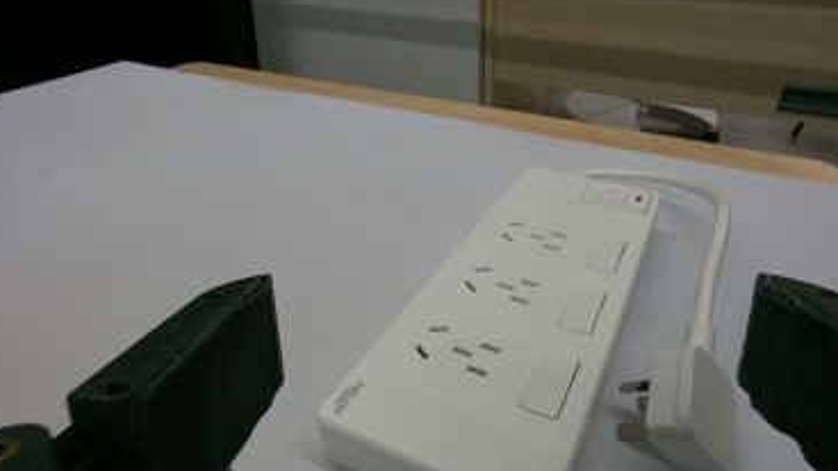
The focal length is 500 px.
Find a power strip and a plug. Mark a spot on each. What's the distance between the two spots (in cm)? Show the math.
Power strip: pixel (502, 333), depth ≈ 19.8 cm
Plug: pixel (679, 408), depth ≈ 15.7 cm
Gap in the image plane ≈ 5.7 cm
Depth gap = 19.8 - 15.7 = 4.1 cm
Distance = √(gap in the image plane² + depth gap²) = √(5.7² + 4.1²) = 7.0 cm
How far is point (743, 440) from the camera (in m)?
0.186
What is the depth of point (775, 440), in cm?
18.6
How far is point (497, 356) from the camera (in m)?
0.188
